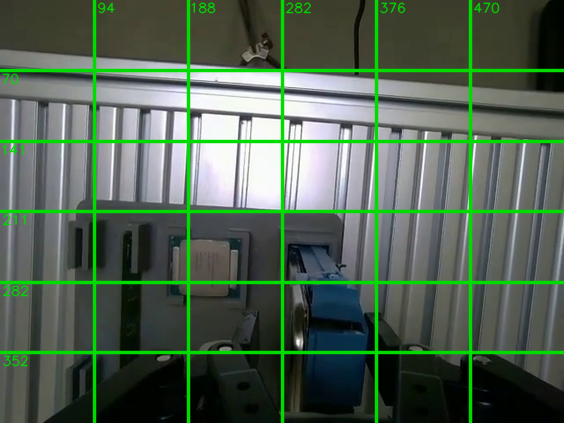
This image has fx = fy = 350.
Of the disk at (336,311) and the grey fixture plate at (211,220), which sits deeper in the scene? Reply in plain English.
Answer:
It's the grey fixture plate.
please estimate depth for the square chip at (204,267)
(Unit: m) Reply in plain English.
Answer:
It's about 0.253 metres away.
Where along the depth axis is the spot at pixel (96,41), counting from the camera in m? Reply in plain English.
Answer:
Somewhere near 1.035 metres.
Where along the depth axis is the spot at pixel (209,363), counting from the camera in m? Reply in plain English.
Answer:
It's 0.101 metres away.
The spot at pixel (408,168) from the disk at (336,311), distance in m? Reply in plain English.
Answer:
Straight line: 0.181 metres.
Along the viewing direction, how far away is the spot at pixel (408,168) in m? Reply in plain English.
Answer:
Roughly 0.275 metres from the viewpoint.
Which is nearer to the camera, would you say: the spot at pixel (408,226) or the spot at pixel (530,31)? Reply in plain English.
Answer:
The spot at pixel (408,226) is in front.
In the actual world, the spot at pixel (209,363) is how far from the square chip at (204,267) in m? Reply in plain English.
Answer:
The distance is about 0.156 metres.
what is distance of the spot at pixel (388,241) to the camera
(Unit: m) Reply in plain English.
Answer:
It's 0.278 metres away.
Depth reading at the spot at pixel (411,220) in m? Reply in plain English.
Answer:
Around 0.277 metres.
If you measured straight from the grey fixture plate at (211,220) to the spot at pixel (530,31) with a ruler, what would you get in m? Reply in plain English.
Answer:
I'd say 1.269 metres.
